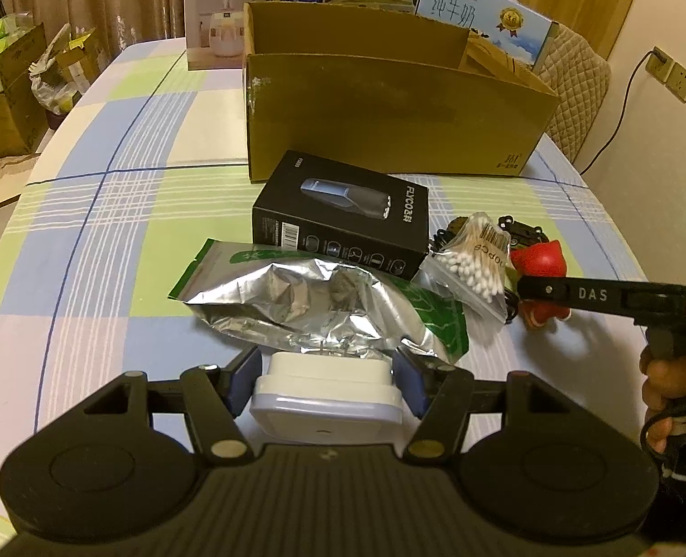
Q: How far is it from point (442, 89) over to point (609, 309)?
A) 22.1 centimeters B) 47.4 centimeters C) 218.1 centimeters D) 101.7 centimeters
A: A)
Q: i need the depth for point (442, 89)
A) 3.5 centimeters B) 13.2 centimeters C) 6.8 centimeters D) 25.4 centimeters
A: D)
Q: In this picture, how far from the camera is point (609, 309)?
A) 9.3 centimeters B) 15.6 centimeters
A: B)
